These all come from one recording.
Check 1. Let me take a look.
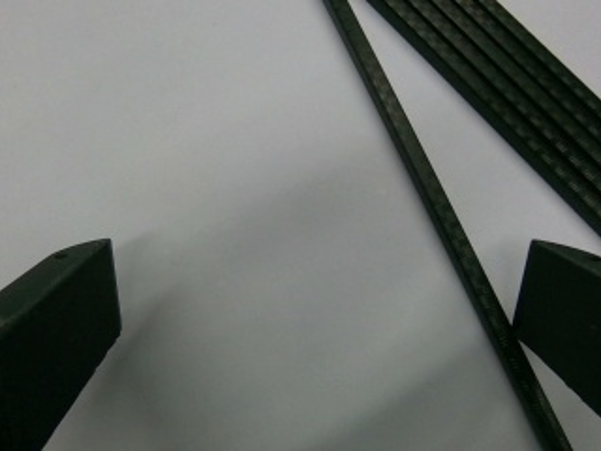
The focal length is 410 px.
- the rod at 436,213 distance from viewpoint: 11 centimeters
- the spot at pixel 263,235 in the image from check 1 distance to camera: 11 centimeters
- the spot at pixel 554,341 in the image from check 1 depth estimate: 8 centimeters
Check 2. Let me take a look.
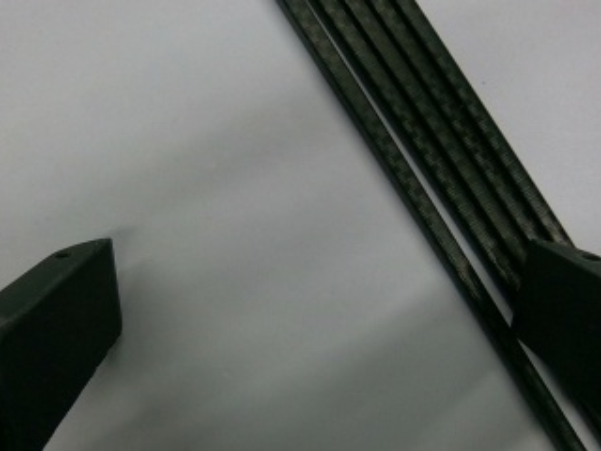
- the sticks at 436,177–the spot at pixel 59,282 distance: 9 centimeters
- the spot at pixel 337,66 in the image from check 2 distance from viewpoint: 11 centimeters
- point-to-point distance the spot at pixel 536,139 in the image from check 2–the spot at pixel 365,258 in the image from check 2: 6 centimeters
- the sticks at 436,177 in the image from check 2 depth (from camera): 11 centimeters
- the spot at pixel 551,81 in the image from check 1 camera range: 12 centimeters
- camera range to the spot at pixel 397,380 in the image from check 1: 10 centimeters
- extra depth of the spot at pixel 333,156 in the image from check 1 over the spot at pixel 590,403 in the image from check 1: 5 centimeters
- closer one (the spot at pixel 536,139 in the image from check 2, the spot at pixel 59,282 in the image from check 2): The spot at pixel 59,282 in the image from check 2
